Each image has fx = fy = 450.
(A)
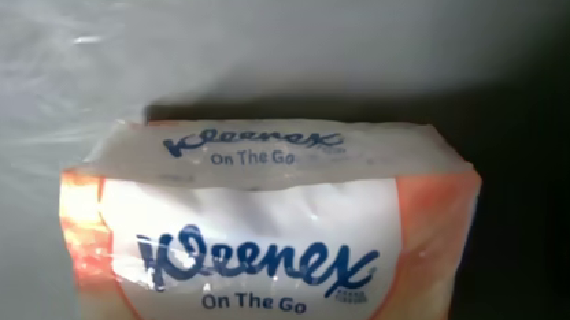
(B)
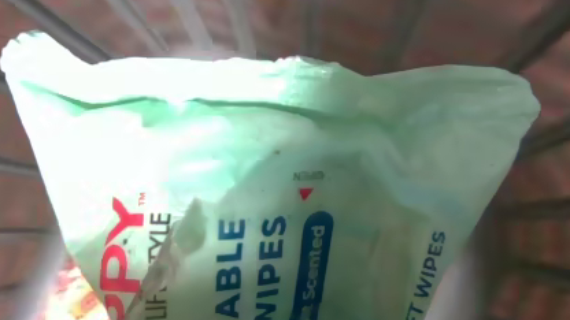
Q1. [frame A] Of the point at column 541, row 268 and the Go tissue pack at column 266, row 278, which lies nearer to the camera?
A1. Of the point at column 541, row 268 and the Go tissue pack at column 266, row 278, the camera is closer to the Go tissue pack at column 266, row 278.

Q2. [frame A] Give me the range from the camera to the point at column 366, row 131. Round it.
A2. Along the camera's viewing axis, the point at column 366, row 131 is 7 cm out.

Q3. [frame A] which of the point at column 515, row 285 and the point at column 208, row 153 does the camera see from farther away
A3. Depth comparison of the point at column 515, row 285 and the point at column 208, row 153: the farther is the point at column 515, row 285.

